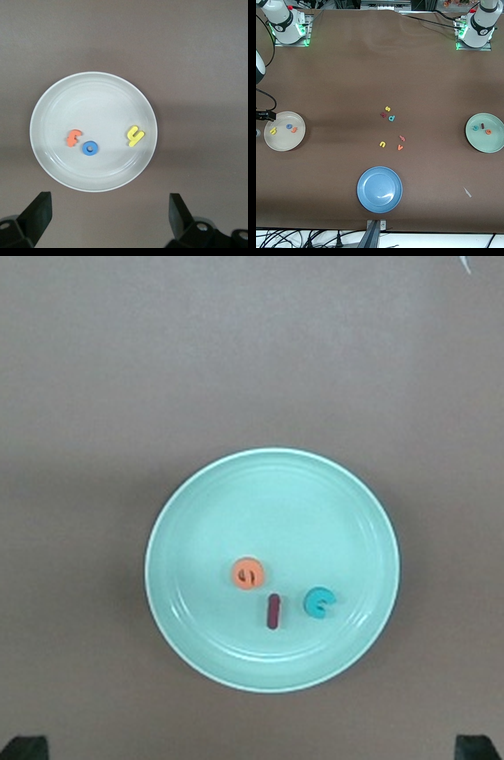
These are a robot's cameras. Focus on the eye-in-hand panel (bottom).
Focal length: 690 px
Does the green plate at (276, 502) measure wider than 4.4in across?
yes
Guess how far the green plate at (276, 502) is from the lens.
546mm
